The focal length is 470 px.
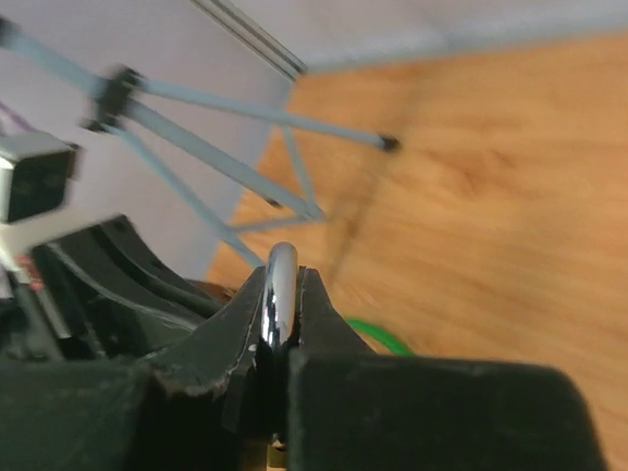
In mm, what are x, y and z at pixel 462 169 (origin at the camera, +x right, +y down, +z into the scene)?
(154, -70, 492)

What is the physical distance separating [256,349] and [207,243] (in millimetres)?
770

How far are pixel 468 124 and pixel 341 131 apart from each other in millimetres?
139

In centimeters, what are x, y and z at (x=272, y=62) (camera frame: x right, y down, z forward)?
(-7.6, -31.6, 84.0)

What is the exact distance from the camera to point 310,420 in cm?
3.2

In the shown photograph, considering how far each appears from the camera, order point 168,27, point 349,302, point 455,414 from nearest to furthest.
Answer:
point 455,414
point 349,302
point 168,27

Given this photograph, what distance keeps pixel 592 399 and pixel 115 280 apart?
0.325 meters

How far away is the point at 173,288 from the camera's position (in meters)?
0.253

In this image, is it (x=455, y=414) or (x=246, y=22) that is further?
(x=246, y=22)

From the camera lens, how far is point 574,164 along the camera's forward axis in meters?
0.408

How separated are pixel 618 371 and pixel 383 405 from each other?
369 millimetres

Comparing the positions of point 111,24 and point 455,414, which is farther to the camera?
point 111,24

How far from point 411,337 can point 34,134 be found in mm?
359

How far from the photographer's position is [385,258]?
0.518 m

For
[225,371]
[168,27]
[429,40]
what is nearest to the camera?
[225,371]

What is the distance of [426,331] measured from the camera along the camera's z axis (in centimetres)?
44.8

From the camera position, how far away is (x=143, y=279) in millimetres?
255

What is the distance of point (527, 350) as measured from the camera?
37.7 centimetres

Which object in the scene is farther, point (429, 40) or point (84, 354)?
point (429, 40)

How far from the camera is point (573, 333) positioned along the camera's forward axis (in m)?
0.358

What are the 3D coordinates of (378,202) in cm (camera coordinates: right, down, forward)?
(7.6, -3.9, 56.1)

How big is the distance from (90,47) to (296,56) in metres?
0.345

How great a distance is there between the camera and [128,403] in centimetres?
3.5
